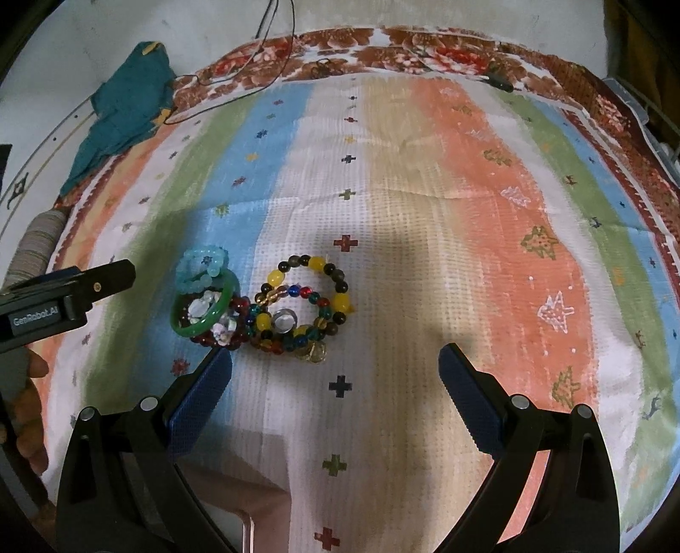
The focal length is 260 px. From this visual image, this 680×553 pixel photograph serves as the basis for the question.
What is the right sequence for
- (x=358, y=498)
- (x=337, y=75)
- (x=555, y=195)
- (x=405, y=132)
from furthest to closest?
(x=337, y=75) → (x=405, y=132) → (x=555, y=195) → (x=358, y=498)

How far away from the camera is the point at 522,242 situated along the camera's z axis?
0.201 metres

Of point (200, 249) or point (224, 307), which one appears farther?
point (200, 249)

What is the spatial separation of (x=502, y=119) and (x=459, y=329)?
384 millimetres

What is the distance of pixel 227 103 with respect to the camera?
45.9 centimetres

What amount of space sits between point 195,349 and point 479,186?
1.044 ft

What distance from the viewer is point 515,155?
26.4 centimetres

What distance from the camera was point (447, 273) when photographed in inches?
7.72

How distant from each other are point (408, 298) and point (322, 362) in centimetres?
7.9

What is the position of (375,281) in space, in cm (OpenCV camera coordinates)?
(2.8, 0.2, 20.1)

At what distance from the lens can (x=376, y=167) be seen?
26.6 cm

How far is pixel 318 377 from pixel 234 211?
19.9 cm

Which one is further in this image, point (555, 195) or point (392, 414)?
point (555, 195)

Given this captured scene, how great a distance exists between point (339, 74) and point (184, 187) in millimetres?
427

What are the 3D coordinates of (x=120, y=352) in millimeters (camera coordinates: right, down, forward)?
(-230, 77, 194)

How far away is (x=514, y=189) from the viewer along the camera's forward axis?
0.233 metres

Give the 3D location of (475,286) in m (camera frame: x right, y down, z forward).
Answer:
(0.108, 0.006, 0.189)

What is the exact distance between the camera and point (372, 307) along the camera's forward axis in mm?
191

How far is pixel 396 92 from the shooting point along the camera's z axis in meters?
0.379

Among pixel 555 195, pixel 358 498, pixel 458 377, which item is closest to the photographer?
pixel 458 377

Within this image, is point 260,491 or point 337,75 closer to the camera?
point 260,491

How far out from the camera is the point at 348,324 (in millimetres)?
188

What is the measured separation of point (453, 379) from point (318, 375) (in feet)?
0.337
